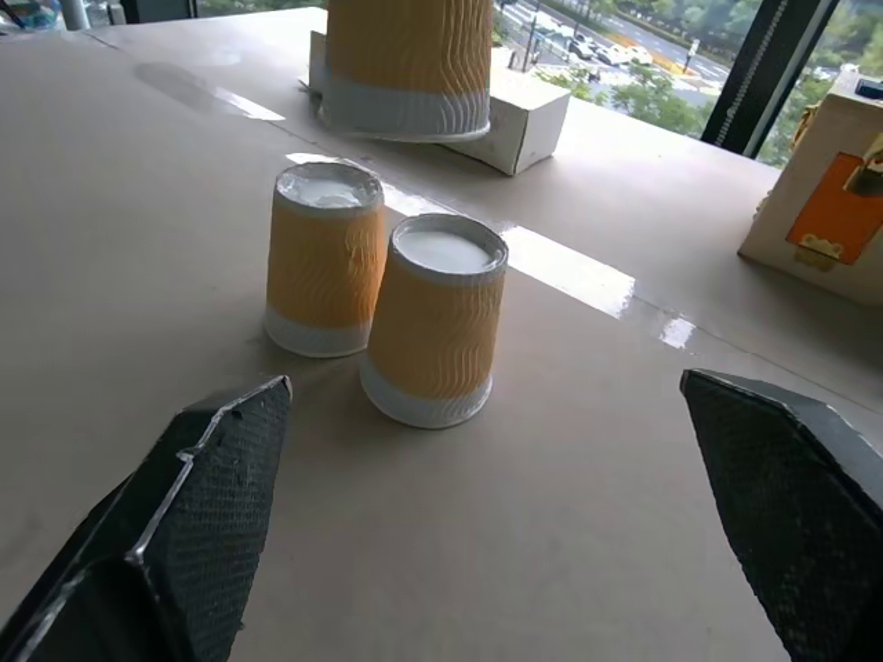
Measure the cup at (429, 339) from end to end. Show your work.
Physical span ~ 10.2 cm
Endpoints: (419, 427), (445, 216)
Span in pixels = sqrt((445 - 419)**2 + (427 - 216)**2) = 213 px
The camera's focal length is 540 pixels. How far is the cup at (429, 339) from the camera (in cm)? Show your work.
Depth = focal length * physical span / span in pixels = 540 * 10.2 / 213 = 25.9 cm
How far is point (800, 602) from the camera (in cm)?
6.9
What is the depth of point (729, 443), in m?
0.085
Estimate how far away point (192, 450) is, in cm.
6.8
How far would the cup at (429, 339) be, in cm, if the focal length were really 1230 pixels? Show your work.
Depth = focal length * physical span / span in pixels = 1230 * 10.2 / 213 = 58.9 cm
